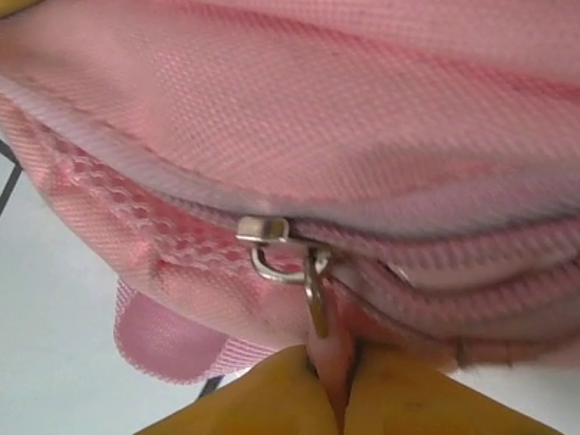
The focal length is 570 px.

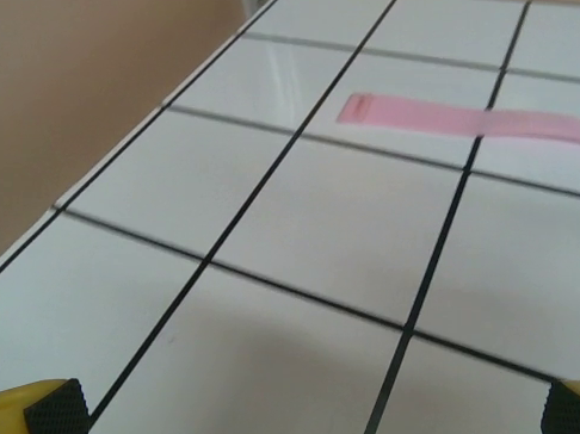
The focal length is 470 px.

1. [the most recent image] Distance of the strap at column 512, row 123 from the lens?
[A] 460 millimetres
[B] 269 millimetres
[B] 269 millimetres
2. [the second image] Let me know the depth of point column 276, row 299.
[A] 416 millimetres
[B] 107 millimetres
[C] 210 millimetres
[C] 210 millimetres
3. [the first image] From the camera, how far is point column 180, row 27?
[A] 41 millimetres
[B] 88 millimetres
[B] 88 millimetres
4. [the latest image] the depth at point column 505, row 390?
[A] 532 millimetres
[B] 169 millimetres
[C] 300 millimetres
[B] 169 millimetres
